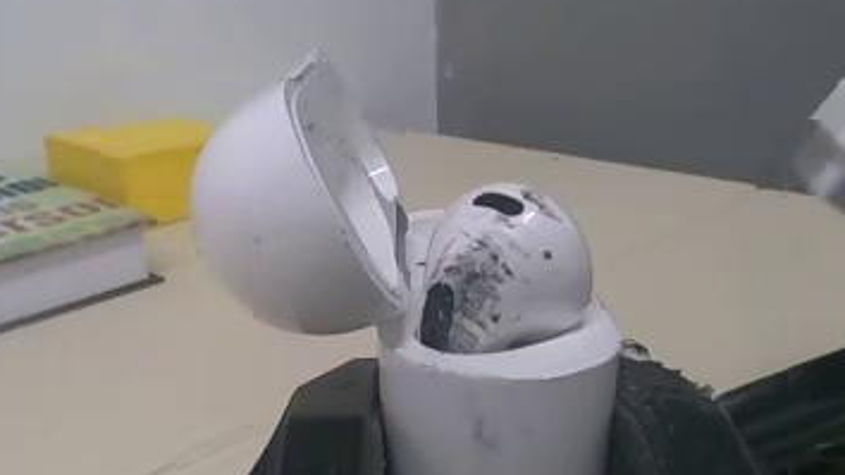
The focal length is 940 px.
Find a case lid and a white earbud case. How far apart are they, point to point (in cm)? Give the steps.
Case lid: pixel (292, 199), depth ≈ 7.0 cm
White earbud case: pixel (490, 466), depth ≈ 7.4 cm
Gap in the image plane ≈ 2.5 cm
Depth gap = 7.4 - 7.0 = 0.4 cm
Distance = √(gap in the image plane² + depth gap²) = √(2.5² + 0.4²) = 2.5 cm
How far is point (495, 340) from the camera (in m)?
0.074
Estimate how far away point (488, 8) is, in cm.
85.4
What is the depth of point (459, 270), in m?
0.075
